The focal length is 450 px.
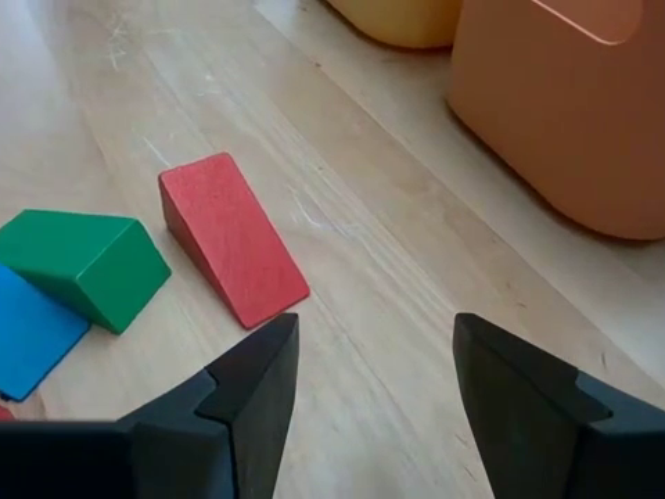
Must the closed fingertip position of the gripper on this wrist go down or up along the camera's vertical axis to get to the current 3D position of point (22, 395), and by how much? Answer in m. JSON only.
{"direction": "down", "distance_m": 0.023}

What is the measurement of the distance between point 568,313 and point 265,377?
152mm

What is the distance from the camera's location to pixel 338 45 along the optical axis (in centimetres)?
30.9

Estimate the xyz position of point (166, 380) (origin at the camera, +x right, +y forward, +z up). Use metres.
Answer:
(-0.051, 0.140, -0.041)

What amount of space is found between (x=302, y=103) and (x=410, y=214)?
97 millimetres

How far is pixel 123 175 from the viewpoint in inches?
7.72

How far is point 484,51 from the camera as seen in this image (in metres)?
0.23

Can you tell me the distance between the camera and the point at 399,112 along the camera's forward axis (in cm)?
26.4

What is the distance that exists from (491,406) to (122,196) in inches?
6.49

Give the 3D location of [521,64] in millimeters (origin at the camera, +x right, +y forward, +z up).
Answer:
(87, 206, 85)

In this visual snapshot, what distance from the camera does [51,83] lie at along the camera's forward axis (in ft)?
0.76

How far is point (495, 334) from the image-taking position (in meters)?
0.09

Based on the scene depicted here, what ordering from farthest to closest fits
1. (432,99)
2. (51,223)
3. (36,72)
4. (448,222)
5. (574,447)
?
(432,99)
(36,72)
(448,222)
(51,223)
(574,447)

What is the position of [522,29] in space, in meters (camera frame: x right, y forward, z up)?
(0.085, 0.199, 0.098)

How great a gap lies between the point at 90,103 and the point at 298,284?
0.496 ft

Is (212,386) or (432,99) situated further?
(432,99)

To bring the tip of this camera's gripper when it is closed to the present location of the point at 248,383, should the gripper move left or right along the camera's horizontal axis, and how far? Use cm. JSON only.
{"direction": "left", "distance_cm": 2.4}

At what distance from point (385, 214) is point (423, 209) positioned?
0.02 meters

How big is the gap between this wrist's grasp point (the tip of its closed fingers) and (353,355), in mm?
49

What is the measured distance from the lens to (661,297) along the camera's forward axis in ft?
0.65

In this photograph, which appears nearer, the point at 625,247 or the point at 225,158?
the point at 225,158

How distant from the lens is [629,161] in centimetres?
18.3

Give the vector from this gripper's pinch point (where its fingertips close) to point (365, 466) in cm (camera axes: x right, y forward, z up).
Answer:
(-0.2, 2.2, -4.4)

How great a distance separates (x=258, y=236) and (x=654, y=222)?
6.90 inches

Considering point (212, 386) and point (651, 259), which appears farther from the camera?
point (651, 259)

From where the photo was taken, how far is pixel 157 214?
0.605 ft

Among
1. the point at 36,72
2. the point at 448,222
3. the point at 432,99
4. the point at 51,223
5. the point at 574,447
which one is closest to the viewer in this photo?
the point at 574,447
